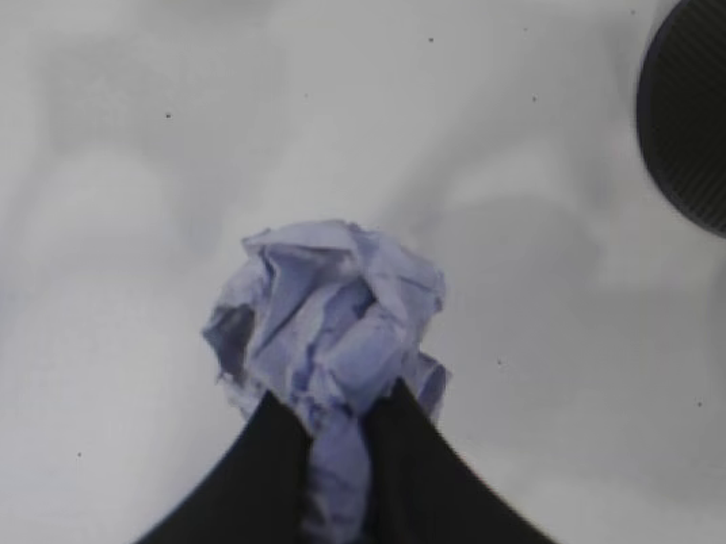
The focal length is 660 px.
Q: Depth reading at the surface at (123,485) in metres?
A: 0.188m
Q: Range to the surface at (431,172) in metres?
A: 0.185m
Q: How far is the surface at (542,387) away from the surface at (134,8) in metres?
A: 0.154m
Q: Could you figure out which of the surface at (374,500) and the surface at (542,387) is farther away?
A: the surface at (542,387)
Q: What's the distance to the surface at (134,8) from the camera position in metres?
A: 0.169m
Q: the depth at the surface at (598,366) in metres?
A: 0.199m
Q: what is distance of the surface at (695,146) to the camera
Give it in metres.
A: 0.181m
